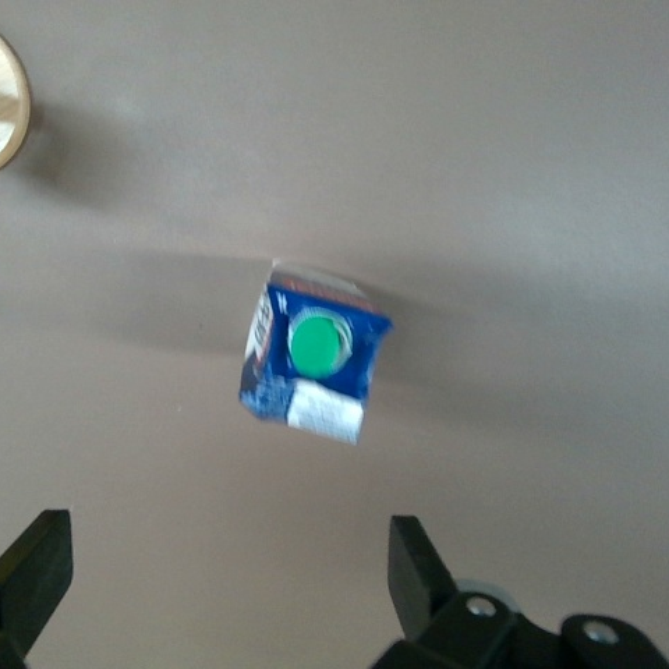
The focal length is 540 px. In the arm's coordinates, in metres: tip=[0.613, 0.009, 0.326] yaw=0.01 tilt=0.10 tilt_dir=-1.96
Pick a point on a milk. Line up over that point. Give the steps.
Milk: pixel (314, 357)
Going straight down, the gripper lands at: (255, 412)
Gap right in the image ≈ 0.031 m
Gap up in the image ≈ 0.031 m
Image right, in the arm's axes = (cos(yaw), sin(yaw)) = (cos(0.01), sin(0.01)) = (1.000, 0.010)
Image up, in the arm's axes = (-sin(yaw), cos(yaw)) = (-0.010, 1.000)
Move = gap right × image right + gap up × image up = 0.031 × (1.000, 0.010) + 0.031 × (-0.010, 1.000) = (0.031, 0.031) m
Goal = tip + move = (0.613, 0.009) + (0.031, 0.031) = (0.644, 0.040) m
Length of the move = √(0.031² + 0.031²) = 0.044 m
Lined up to begin with (within 0.02 m)? 0.044 ≥ 0.02, so no
